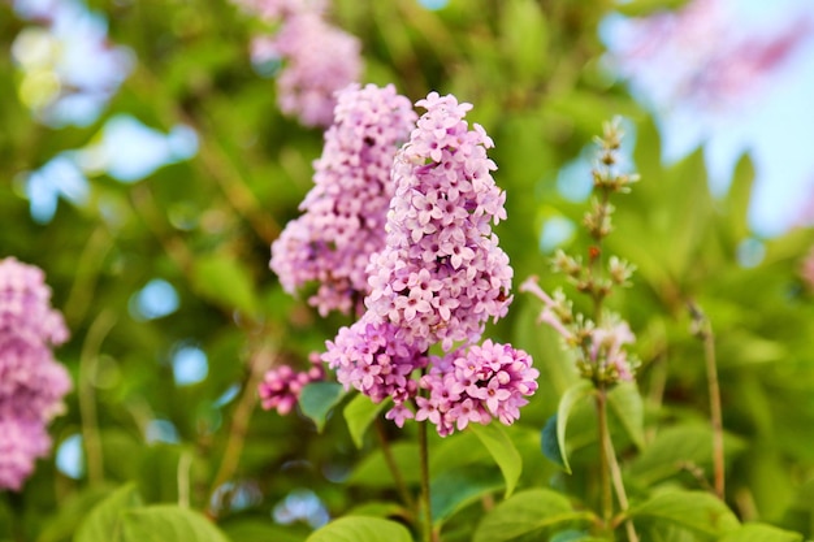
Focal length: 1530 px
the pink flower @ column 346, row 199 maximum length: 90mm
